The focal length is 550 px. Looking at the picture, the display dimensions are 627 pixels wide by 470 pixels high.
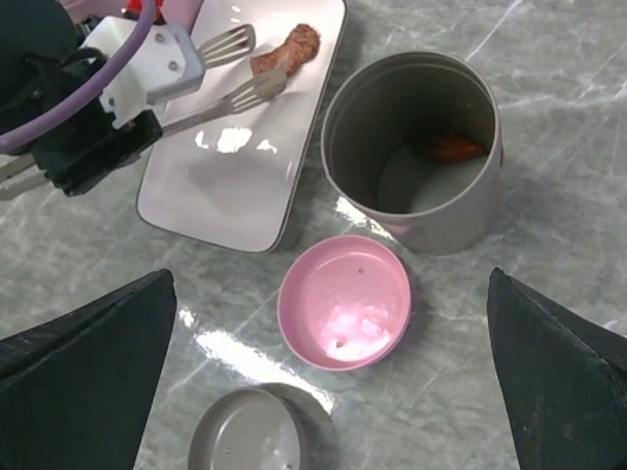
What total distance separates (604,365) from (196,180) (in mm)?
473

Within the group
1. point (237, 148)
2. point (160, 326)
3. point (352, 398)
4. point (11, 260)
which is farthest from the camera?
point (11, 260)

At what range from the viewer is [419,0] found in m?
0.494

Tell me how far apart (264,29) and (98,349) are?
462mm

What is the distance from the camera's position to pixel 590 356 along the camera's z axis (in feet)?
0.277

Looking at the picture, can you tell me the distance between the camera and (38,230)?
599 millimetres

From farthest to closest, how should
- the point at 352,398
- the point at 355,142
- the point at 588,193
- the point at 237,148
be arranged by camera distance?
the point at 237,148
the point at 352,398
the point at 588,193
the point at 355,142

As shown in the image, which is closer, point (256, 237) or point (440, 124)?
point (440, 124)

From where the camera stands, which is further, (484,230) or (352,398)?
(352,398)

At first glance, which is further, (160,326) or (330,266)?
(330,266)

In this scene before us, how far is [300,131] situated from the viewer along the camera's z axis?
479 mm

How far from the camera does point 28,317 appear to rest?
58.4 centimetres

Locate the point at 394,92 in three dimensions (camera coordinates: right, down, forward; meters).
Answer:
(0.055, -0.097, 0.367)

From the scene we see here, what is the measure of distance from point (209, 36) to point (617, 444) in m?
0.527

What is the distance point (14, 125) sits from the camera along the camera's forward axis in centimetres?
32.6

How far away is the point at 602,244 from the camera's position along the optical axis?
40.9 centimetres

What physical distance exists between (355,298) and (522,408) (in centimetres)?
34.4

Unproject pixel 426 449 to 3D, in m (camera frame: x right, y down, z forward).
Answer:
(0.089, 0.169, 0.429)

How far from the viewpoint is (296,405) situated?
0.471 m

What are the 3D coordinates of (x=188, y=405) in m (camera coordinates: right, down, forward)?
(-0.112, 0.153, 0.505)

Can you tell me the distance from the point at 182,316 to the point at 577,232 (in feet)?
1.161

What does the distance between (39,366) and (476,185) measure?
25.7cm

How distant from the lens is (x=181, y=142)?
527 mm
